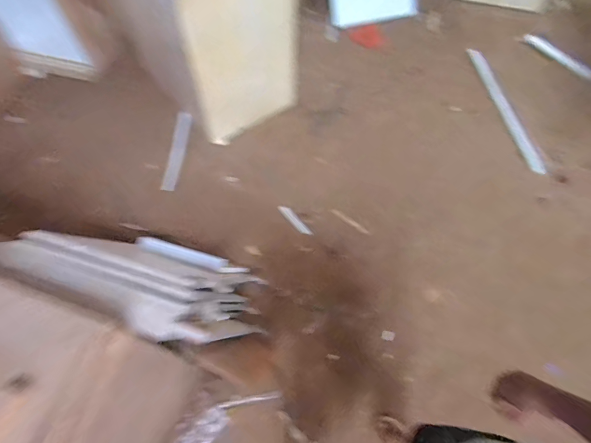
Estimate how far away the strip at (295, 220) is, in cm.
176.7
